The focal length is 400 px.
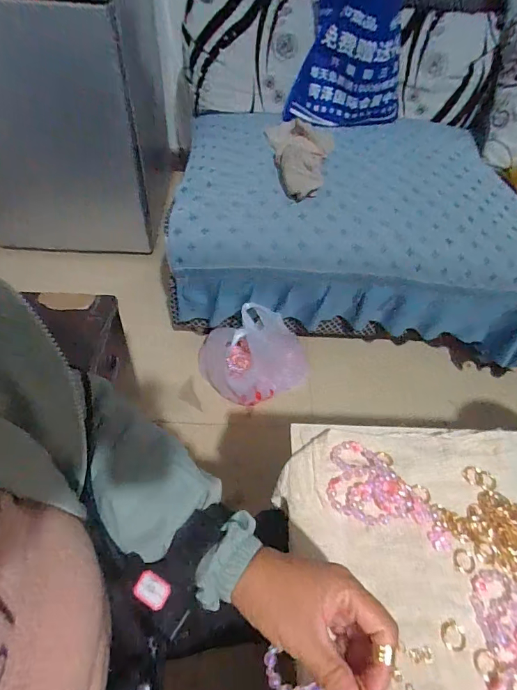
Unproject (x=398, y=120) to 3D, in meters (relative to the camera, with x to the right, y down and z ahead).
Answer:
(0.389, -0.625, 1.101)

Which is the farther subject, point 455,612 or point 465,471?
point 465,471

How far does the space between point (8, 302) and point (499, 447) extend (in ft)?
1.795

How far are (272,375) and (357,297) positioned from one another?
0.308m

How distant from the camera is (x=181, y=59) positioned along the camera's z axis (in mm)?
1182

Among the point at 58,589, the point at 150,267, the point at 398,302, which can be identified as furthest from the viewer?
the point at 150,267

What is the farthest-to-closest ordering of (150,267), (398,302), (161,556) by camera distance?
(150,267), (398,302), (161,556)

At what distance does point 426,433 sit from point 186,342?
0.870m

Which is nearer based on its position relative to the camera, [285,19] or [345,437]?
[345,437]

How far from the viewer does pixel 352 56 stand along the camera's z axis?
0.928 metres

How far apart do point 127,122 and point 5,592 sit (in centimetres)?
151.0

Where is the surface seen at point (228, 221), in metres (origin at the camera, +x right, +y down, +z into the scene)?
(-0.068, -0.276, 0.882)

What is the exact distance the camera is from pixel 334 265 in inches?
35.82

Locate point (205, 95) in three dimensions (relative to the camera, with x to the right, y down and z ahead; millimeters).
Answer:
(-158, -737, 1170)

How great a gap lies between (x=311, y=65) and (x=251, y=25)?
0.259 m

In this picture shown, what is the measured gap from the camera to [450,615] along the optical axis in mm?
390

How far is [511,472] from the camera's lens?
484 mm

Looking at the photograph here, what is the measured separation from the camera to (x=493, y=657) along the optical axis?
37.0 cm

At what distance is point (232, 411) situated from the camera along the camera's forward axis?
1.084 metres

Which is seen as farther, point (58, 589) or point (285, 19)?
point (285, 19)

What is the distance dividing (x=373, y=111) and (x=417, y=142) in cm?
14.7

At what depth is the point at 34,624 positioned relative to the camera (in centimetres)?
22.0

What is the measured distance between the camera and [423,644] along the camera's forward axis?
376mm
